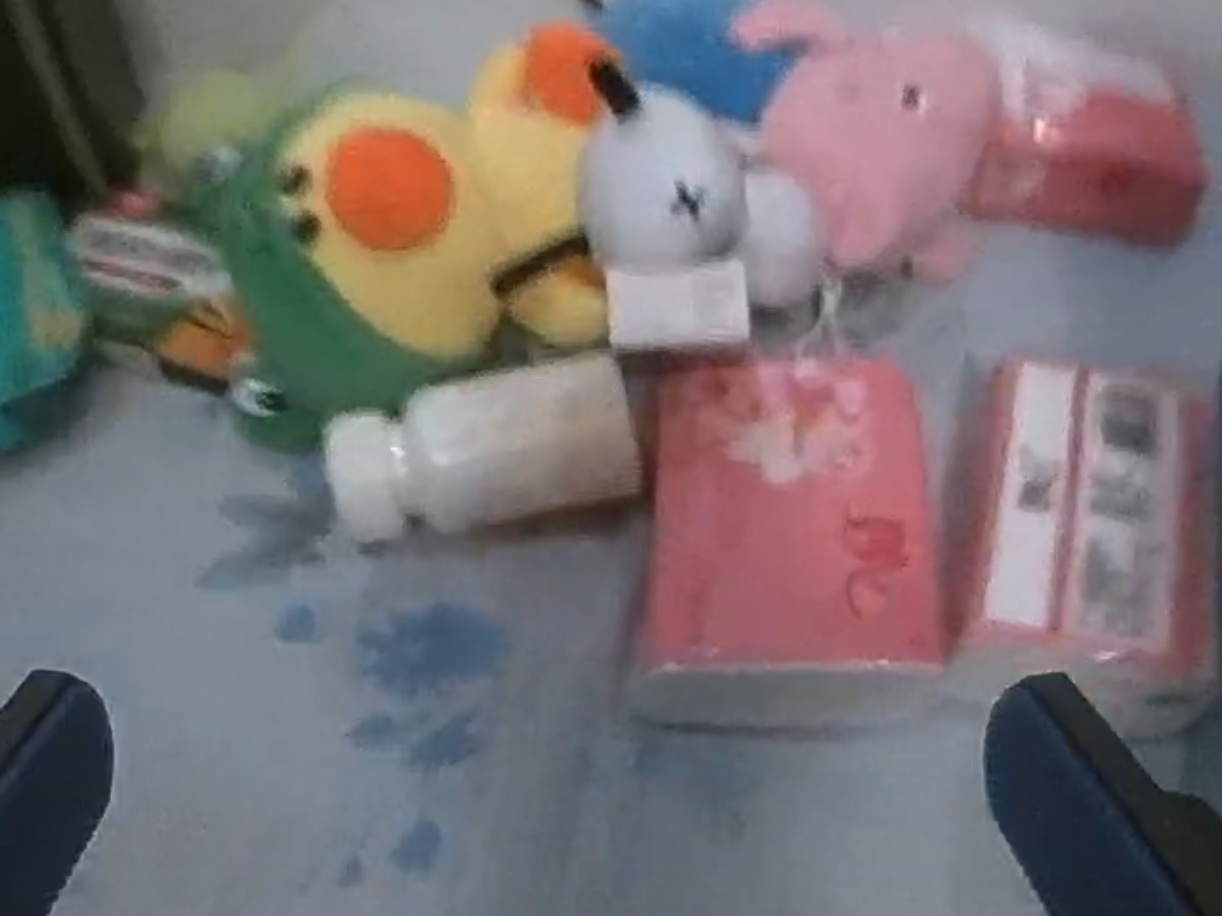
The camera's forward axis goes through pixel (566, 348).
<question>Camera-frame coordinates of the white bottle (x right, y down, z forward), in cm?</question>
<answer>(-2.1, 3.1, 35.0)</answer>
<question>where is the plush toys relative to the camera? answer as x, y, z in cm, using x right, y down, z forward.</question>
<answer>(-4.1, -5.5, 36.4)</answer>
